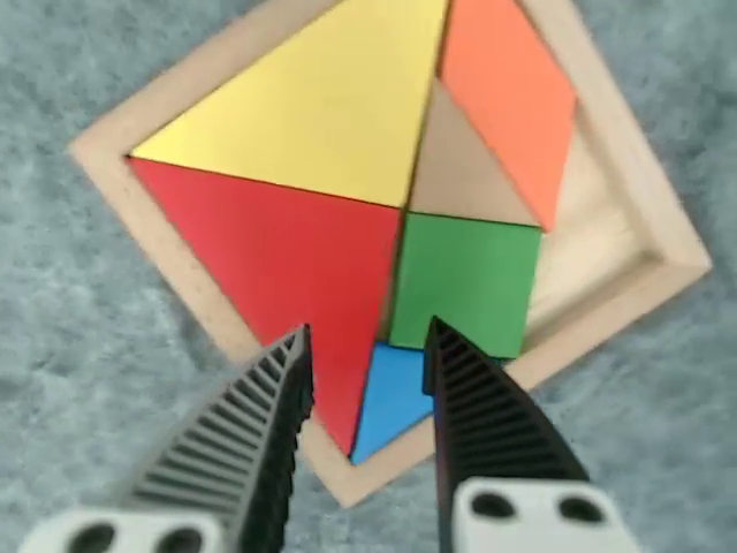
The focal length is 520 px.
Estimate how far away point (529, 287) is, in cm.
13.9
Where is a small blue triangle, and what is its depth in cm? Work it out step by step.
Pixel: (392, 398)
Edges: (364, 402), (426, 415)
Apparent span = sqrt((426 - 364)^2 + (415 - 402)^2) = 63 px
Physical span ≈ 1.8 cm
Distance from the camera = focal length * physical span / apparent span = 520 * 1.8 / 63 = 14.9 cm
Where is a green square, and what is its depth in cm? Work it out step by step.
Pixel: (472, 282)
Edges: (396, 276), (529, 296)
Apparent span = sqrt((529 - 396)^2 + (296 - 276)^2) = 134 px
Physical span ≈ 3.6 cm
Distance from the camera = focal length * physical span / apparent span = 520 * 3.6 / 134 = 14.0 cm
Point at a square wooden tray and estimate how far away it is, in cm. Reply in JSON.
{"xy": [101, 153], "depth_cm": 13.0}
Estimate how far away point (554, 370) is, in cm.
14.4
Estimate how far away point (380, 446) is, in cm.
14.6
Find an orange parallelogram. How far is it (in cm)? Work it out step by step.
Pixel: (507, 93)
Edges: (478, 130), (562, 74)
Apparent span = sqrt((562 - 478)^2 + (130 - 74)^2) = 101 px
Physical span ≈ 2.5 cm
Distance from the camera = focal length * physical span / apparent span = 520 * 2.5 / 101 = 12.9 cm
